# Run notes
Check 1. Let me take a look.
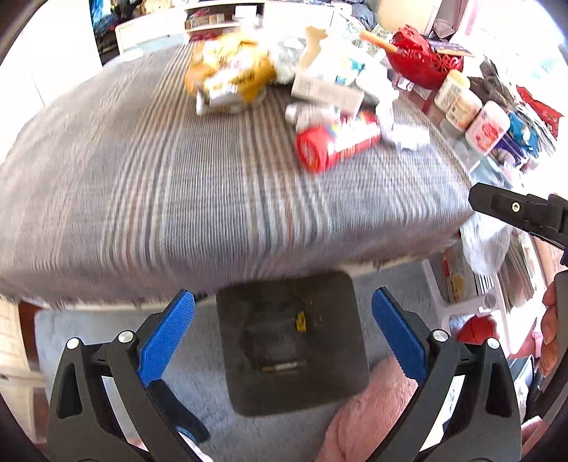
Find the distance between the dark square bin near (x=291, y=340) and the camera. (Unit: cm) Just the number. 25.6
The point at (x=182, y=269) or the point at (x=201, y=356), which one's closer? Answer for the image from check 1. point at (x=182, y=269)
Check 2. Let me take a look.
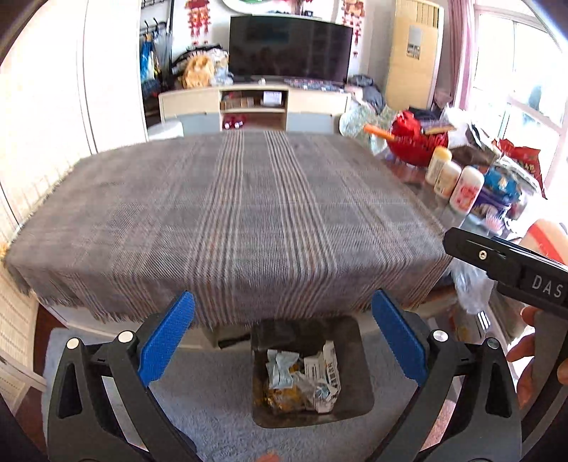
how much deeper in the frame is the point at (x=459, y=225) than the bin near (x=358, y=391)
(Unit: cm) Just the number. 11.5
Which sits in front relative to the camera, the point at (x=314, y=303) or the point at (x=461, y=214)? point at (x=314, y=303)
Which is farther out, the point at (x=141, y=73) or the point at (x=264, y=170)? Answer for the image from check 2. point at (x=141, y=73)
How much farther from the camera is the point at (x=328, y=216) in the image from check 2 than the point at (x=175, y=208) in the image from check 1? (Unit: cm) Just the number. 16.8
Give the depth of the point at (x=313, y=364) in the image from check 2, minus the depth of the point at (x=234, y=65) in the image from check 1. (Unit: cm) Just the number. 23.8
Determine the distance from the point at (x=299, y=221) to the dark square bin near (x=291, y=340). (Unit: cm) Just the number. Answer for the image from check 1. 18.1
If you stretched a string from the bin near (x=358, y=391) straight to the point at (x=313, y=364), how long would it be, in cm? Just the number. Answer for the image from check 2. 14.6
